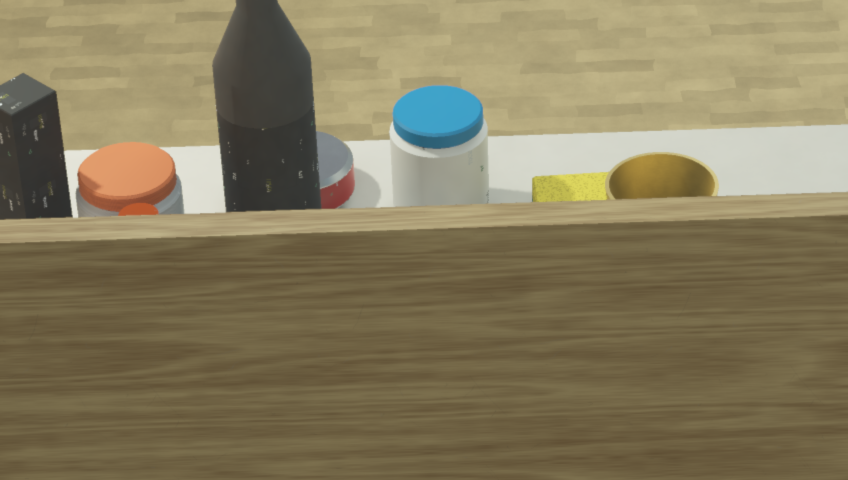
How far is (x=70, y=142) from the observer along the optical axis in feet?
12.63

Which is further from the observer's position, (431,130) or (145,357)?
(431,130)

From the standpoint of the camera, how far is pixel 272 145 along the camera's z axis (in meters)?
2.23

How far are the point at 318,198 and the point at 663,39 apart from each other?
177.1 centimetres

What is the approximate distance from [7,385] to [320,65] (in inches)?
97.29

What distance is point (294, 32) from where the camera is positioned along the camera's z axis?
2.21 m

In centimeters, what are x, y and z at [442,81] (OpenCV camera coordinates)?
(2.5, -21.5, 393.6)

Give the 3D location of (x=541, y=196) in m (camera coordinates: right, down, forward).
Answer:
(0.095, -0.035, 2.352)

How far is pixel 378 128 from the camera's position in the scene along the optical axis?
3.85 m

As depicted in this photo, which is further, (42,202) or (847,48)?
(847,48)

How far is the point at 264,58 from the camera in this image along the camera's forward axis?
7.200ft

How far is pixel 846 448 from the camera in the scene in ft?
5.12

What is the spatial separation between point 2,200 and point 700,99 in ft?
5.87

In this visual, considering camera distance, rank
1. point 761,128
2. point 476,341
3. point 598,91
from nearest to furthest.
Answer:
point 476,341
point 761,128
point 598,91

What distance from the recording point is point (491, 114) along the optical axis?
386.8 cm

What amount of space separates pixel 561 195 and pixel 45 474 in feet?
2.83

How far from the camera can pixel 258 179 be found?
2.25 meters
